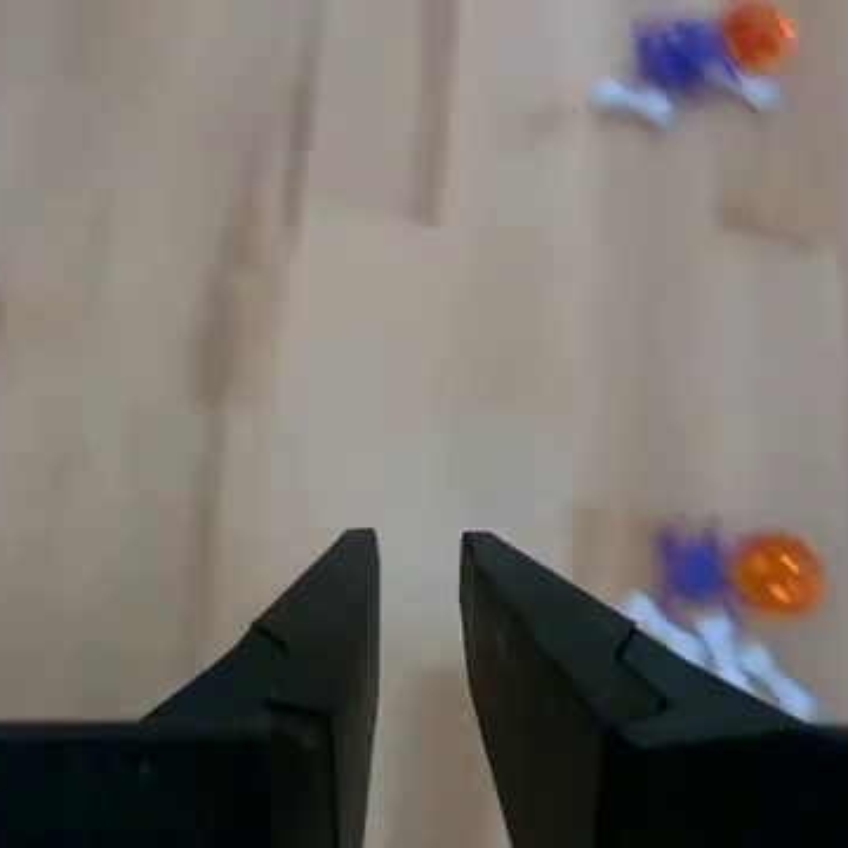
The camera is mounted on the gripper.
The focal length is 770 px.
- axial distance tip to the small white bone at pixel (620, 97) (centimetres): 17
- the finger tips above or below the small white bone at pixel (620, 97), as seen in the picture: below
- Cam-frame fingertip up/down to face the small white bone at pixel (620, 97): up
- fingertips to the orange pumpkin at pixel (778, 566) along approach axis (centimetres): 9
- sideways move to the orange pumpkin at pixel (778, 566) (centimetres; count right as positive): +11
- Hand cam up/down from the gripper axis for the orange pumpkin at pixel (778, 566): down
